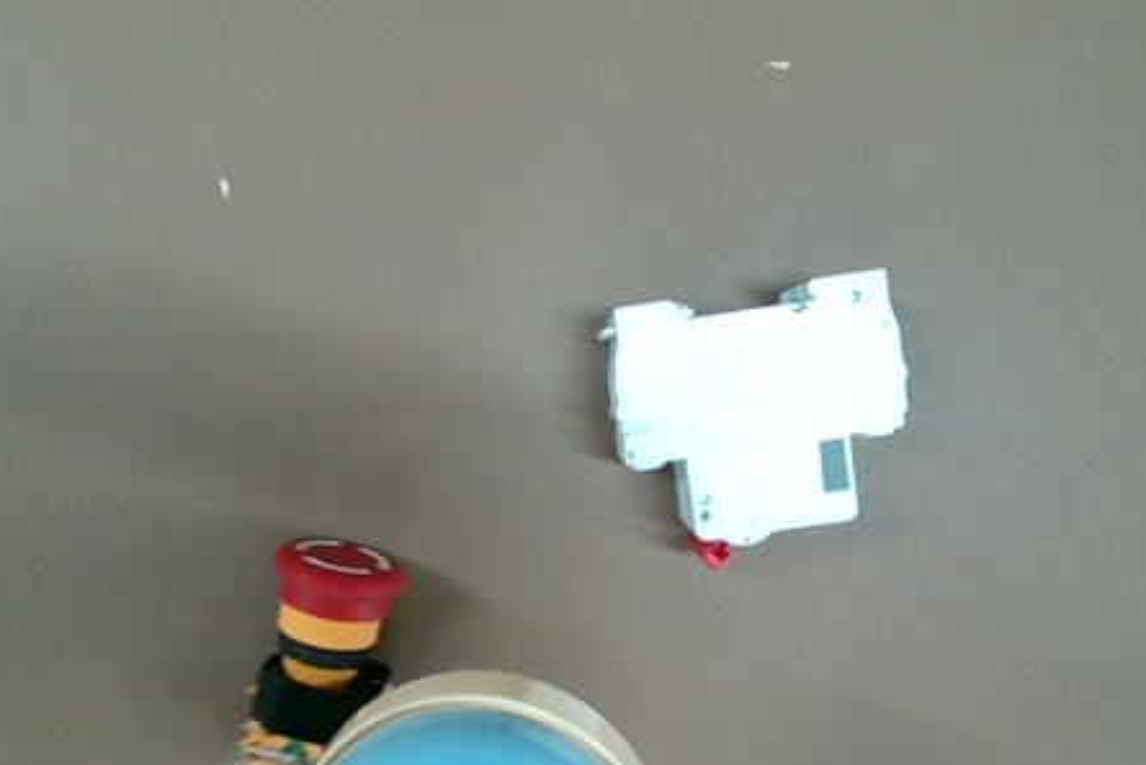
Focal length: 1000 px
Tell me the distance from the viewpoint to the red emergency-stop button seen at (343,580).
roughly 27.9 cm

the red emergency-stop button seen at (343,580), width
roughly 3.5 cm

